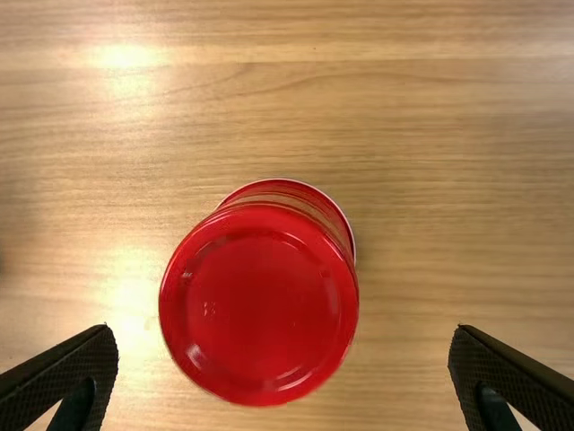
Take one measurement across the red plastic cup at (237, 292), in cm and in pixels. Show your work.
True span ≈ 6.0 cm
Edge pixels: (160, 292), (358, 292)
Span in the image = 358 - 160 = 198 px
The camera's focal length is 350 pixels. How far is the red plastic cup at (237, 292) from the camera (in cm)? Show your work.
Distance = focal length · true span / span in the image = 350 · 6.0 / 198 = 10.6 cm
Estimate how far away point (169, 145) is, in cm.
22.0
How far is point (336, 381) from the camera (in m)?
0.220
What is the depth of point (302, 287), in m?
0.105
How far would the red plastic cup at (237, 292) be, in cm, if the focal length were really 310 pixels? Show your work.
Distance = focal length · true span / span in the image = 310 · 6.0 / 198 = 9.4 cm
